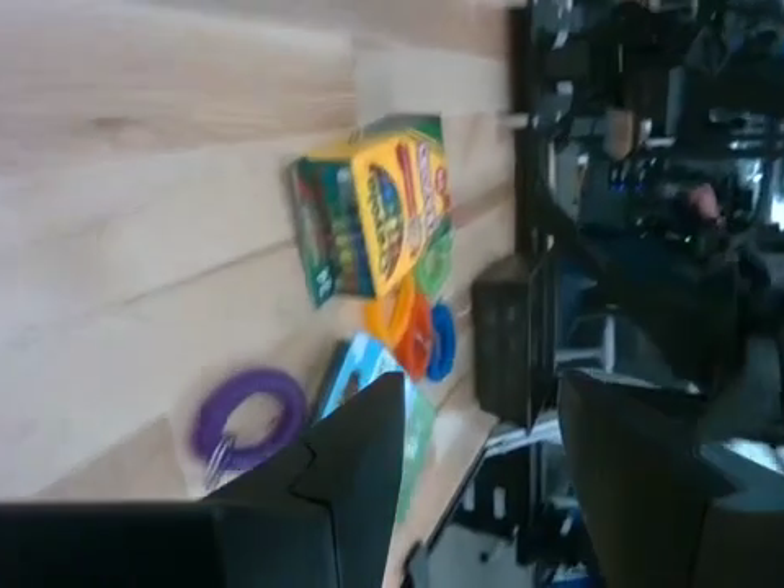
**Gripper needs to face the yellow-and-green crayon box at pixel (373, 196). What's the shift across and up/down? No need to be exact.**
About 4 cm left and 2 cm up.

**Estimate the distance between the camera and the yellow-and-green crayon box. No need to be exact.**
I'd estimate 25 cm.

